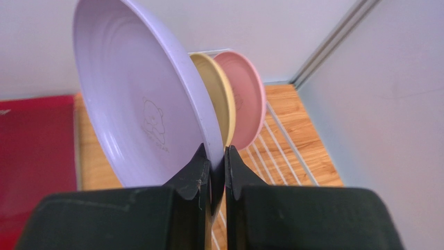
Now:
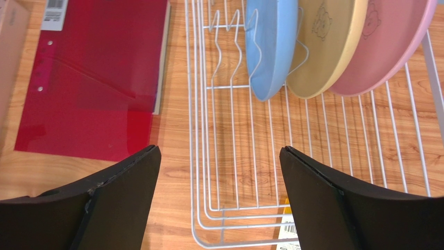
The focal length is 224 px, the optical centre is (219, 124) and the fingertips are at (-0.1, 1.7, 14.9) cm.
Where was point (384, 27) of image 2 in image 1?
[245, 102]
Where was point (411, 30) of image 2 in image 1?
[259, 98]
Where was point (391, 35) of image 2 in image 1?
[251, 106]
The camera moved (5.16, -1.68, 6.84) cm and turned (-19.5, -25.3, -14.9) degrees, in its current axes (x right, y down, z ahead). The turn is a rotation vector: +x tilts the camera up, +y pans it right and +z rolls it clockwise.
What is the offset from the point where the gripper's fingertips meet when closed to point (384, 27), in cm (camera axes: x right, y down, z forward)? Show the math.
Same point in image 1: (245, 102)
Lens distortion: small
Corrected for the turn = (245, 102) rotated by (19.5, 25.3, 14.9) degrees = (386, 32)
Disparity in y = 32 - 27 = 5 px, too small to triangulate
Depth ~ 26.5 cm
Right of the camera ~ 19.8 cm
Down from the camera ~ -11.6 cm
From the fingertips = (right, down, depth) - fingertips = (19.8, -11.6, 26.5) - (-0.1, 1.7, 14.9) = (19.9, -13.3, 11.6) cm
Between the fingers? no
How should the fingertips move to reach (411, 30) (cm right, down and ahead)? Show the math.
Same point in image 1: (259, 98)
Lens distortion: small
Corrected for the turn = (259, 98) rotated by (19.5, 25.3, 14.9) degrees = (411, 29)
Disparity in y = 29 - 30 = -1 px, too small to triangulate
Depth ~ 22.3 cm
Right of the camera ~ 19.4 cm
Down from the camera ~ -9.5 cm
From the fingertips = (right, down, depth) - fingertips = (19.4, -9.5, 22.3) - (-0.1, 1.7, 14.9) = (19.5, -11.2, 7.4) cm
Between the fingers? no
